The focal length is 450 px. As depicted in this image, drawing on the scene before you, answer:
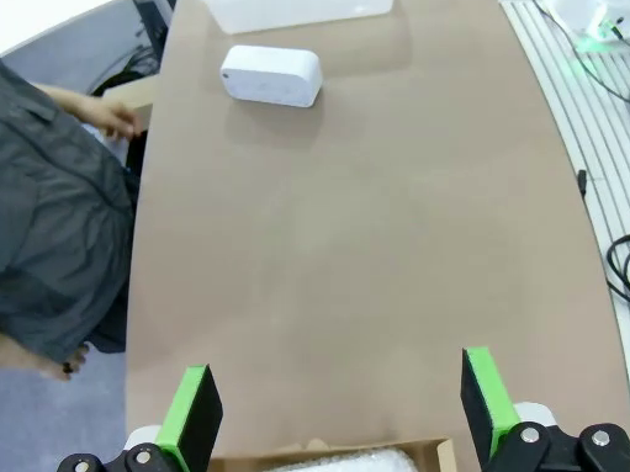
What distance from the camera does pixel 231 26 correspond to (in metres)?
0.69

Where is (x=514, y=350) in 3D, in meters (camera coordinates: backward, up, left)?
(-0.454, -0.128, -0.222)

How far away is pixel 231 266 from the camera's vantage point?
545 millimetres

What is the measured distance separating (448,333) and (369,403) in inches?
4.59

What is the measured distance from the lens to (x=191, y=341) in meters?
0.51

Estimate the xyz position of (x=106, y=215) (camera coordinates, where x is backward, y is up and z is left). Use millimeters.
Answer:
(-647, 33, 325)

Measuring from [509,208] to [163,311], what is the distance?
451 mm

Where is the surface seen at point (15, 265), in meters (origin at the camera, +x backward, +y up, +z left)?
(-0.505, -0.038, 0.401)

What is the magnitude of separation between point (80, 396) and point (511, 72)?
5.490 feet

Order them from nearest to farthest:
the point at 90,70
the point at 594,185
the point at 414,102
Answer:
the point at 414,102, the point at 594,185, the point at 90,70

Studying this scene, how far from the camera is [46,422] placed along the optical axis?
1421 mm

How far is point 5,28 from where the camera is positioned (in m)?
0.93

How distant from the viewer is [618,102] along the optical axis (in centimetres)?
71.2

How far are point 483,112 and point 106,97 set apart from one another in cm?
161.2

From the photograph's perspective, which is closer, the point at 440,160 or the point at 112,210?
the point at 440,160

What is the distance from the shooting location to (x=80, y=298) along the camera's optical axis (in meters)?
0.61

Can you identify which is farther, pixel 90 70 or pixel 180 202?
pixel 90 70

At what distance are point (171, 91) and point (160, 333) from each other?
0.39 metres

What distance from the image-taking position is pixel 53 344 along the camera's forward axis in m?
0.63

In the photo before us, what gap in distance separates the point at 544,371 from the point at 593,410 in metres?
0.08

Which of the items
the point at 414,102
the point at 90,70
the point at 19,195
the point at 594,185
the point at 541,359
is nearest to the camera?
the point at 541,359

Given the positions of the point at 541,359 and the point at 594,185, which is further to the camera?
the point at 594,185

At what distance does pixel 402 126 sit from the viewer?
1.934ft
